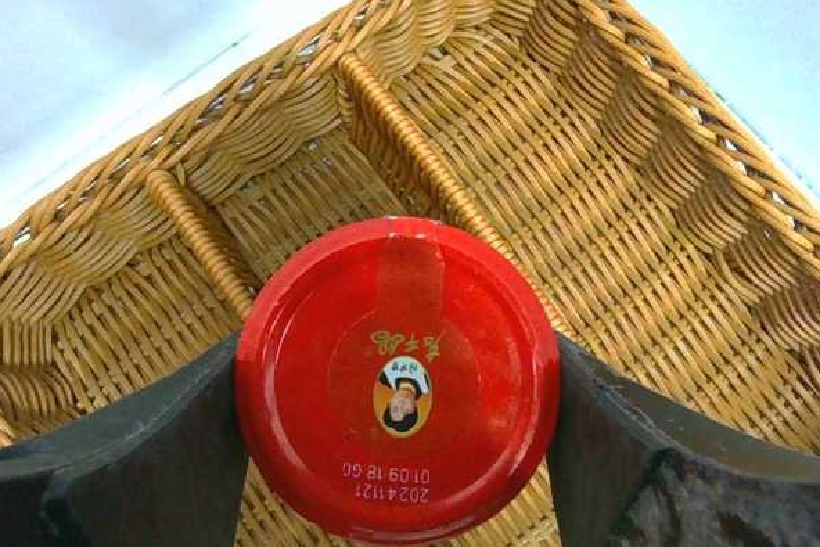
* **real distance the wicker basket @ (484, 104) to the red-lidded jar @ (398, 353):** 20.1 cm
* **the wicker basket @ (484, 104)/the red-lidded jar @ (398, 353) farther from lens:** The wicker basket
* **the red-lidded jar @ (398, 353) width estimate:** 6.4 cm
